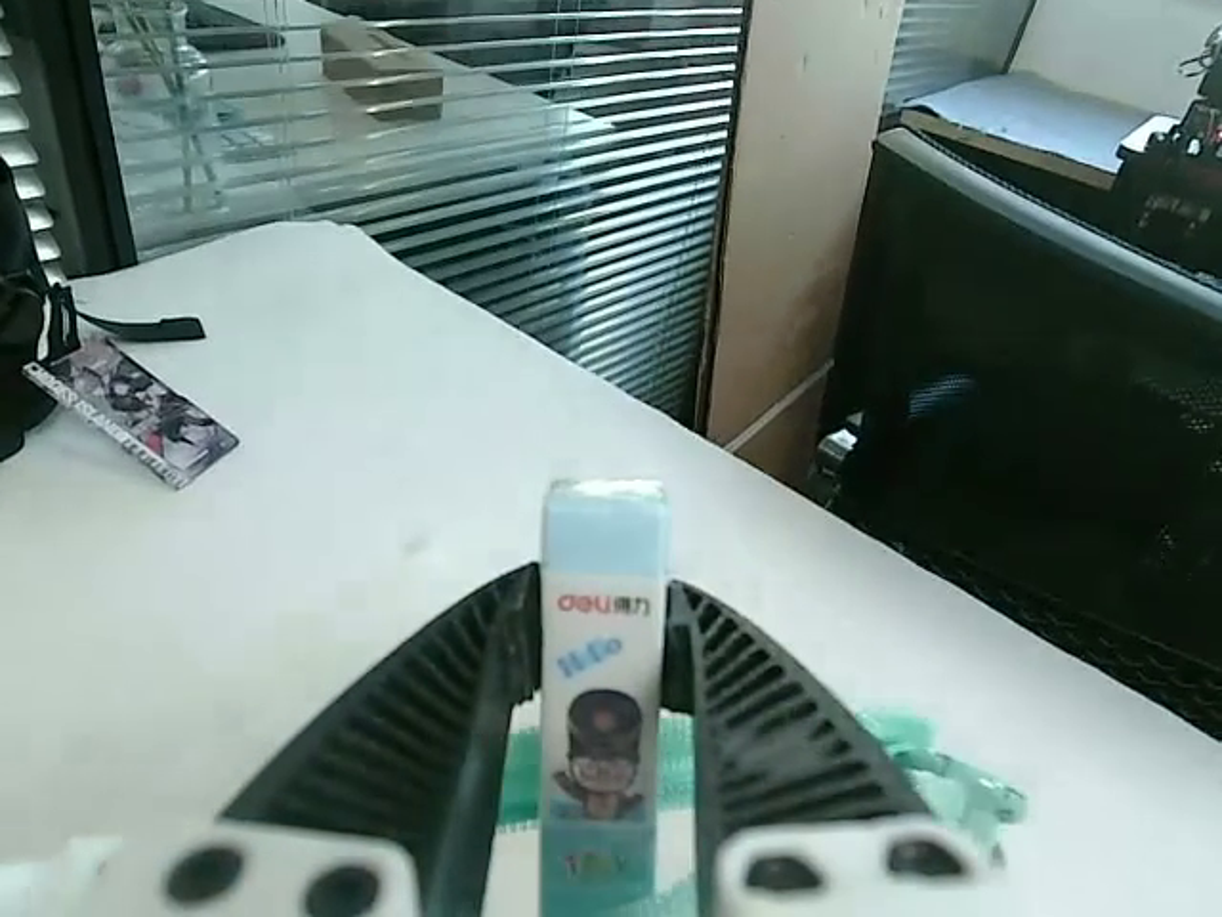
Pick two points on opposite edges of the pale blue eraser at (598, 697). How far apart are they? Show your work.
Real span ≈ 1.8 cm
Edges: (541, 697), (659, 699)
Span in pixels = √((659 - 541)² + (699 - 697)²) = 118 px
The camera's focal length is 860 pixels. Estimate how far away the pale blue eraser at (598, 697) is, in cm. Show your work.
Distance from the camera = focal length × real span / span in pixels = 860 × 1.8 / 118 = 13.1 cm
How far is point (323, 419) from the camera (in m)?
0.520
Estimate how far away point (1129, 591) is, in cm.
54.5
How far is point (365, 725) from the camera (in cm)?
9.5
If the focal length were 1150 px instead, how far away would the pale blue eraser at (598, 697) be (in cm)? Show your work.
Distance from the camera = focal length × real span / span in pixels = 1150 × 1.8 / 118 = 17.5 cm
